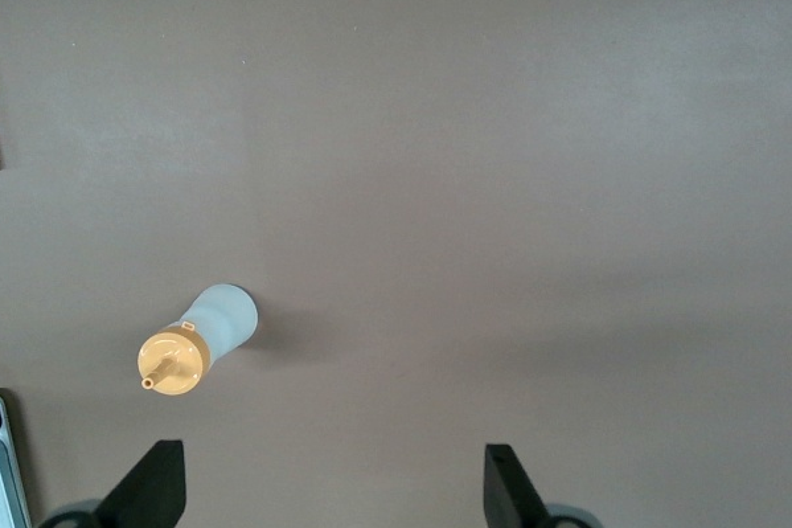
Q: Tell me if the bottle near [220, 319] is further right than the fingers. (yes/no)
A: no
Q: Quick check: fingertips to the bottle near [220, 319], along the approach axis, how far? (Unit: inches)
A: Approximately 12.1 in.
